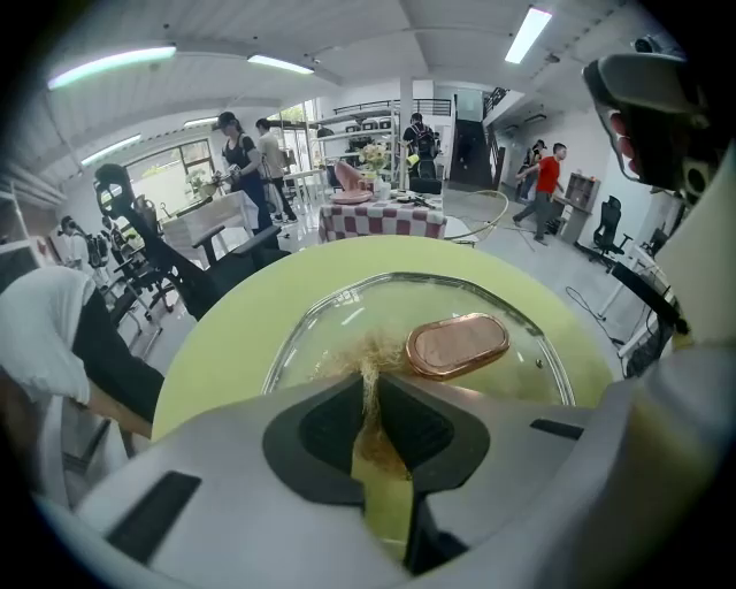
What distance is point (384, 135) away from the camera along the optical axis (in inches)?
110.53

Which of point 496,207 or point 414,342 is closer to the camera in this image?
point 414,342

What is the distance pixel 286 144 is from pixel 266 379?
5.741m

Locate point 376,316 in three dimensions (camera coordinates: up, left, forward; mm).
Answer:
(-32, -9, 207)

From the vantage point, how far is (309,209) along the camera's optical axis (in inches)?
130.92

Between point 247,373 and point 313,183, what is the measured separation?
4.599 meters

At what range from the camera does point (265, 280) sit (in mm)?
266

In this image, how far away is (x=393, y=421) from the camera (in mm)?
85

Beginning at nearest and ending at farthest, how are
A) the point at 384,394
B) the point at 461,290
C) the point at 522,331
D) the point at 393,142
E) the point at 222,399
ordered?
the point at 384,394
the point at 222,399
the point at 522,331
the point at 461,290
the point at 393,142

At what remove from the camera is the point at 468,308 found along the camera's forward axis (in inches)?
8.30

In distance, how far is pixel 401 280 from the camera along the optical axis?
252 millimetres

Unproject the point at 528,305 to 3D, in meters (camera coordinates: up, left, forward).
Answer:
(-0.023, -0.240, 0.210)

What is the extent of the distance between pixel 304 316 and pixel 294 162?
545.5 cm

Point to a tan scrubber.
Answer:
(369,361)

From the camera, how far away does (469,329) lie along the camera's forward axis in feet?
0.342

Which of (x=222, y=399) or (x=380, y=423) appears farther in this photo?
(x=222, y=399)

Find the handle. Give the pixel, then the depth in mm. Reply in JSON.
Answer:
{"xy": [457, 344], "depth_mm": 97}

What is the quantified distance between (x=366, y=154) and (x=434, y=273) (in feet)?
2.805

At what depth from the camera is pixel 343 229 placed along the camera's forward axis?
893mm
